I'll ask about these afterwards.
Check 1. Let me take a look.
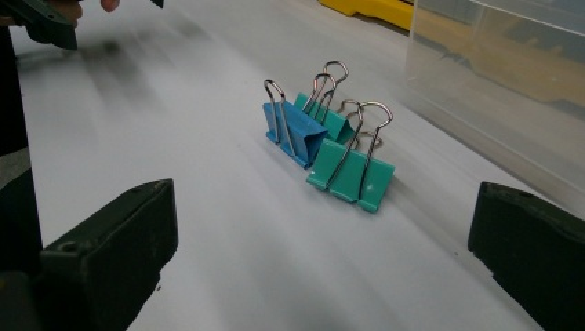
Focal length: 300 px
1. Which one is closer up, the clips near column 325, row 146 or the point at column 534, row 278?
point at column 534, row 278
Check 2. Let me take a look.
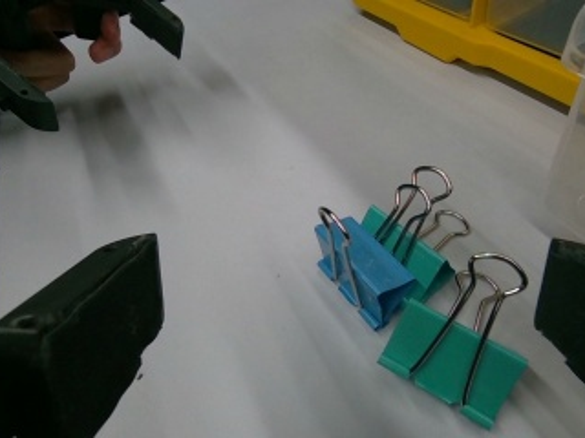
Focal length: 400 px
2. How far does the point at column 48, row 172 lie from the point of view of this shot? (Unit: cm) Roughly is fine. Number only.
29
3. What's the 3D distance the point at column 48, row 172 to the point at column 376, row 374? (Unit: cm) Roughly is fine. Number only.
26
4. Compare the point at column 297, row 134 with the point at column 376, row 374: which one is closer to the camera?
point at column 376, row 374
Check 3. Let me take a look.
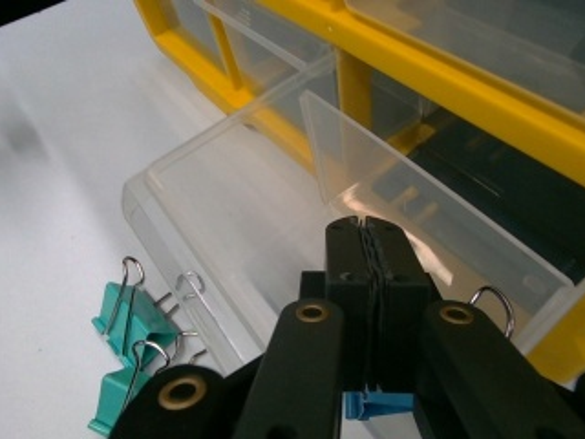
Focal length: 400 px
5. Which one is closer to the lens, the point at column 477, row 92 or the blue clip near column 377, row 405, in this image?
blue clip near column 377, row 405
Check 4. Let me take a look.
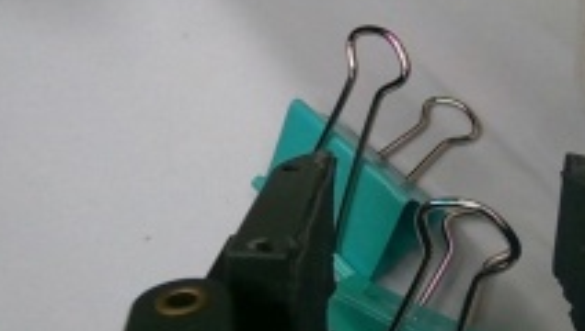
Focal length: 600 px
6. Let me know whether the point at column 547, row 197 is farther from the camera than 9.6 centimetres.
Yes
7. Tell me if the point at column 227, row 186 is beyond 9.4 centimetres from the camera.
Yes
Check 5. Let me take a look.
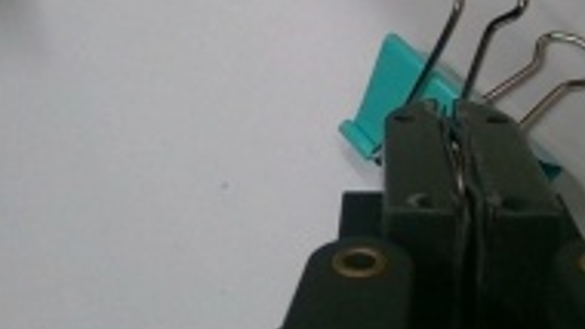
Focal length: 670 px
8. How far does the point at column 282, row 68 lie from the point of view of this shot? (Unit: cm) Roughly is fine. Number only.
18
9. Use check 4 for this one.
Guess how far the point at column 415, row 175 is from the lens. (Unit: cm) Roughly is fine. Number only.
15
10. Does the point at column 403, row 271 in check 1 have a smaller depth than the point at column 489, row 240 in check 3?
No
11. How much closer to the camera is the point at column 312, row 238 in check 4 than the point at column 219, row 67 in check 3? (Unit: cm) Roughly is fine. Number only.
23
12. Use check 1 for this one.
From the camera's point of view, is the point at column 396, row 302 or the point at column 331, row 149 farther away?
point at column 331, row 149
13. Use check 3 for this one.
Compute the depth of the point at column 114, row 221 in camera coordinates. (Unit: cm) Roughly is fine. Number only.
27
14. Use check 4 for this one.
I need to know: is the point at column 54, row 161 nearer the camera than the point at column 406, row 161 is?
No
